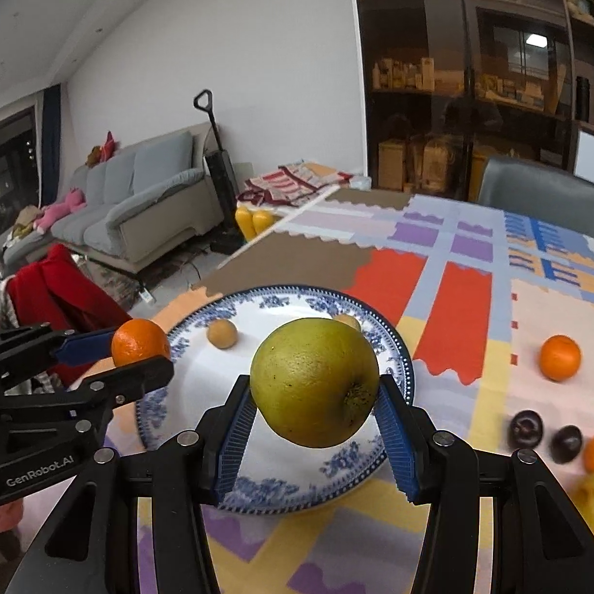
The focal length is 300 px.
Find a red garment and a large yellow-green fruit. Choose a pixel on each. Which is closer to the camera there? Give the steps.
Red garment: pixel (80, 305), depth ≈ 35.1 cm
Large yellow-green fruit: pixel (314, 370), depth ≈ 9.2 cm
Compare the depths: 9.2 < 35.1
Answer: large yellow-green fruit
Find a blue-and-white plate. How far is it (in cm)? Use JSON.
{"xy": [282, 475], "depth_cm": 15.6}
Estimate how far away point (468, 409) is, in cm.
18.7
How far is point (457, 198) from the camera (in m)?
1.120
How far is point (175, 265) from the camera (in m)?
1.889
